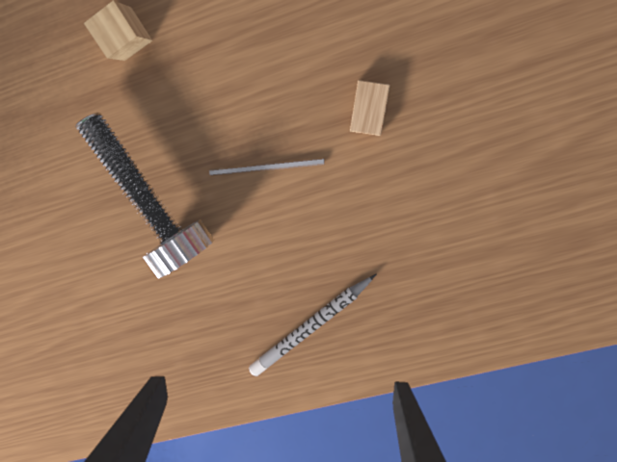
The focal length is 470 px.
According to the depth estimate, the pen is three hundred sixty-four millimetres from the camera.
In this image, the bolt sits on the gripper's left.
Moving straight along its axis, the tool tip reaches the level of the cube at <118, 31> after two hundred twenty-seven millimetres.
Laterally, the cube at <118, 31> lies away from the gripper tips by one hundred twenty millimetres left.
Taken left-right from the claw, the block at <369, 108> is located forty-two millimetres right.
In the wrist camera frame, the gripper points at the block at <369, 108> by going up.
